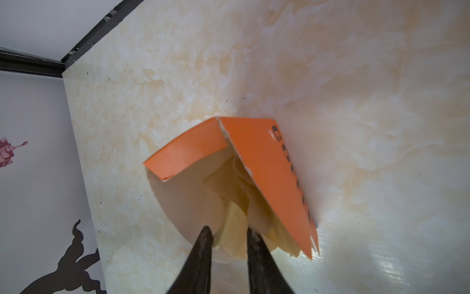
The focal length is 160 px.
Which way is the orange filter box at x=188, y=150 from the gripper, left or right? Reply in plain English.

Left, no doubt.

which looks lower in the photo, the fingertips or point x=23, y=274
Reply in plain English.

In the photo, point x=23, y=274 appears lower than the fingertips.

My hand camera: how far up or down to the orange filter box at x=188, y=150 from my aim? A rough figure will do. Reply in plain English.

Nudge it 5 cm up.

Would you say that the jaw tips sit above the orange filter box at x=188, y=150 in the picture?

No.

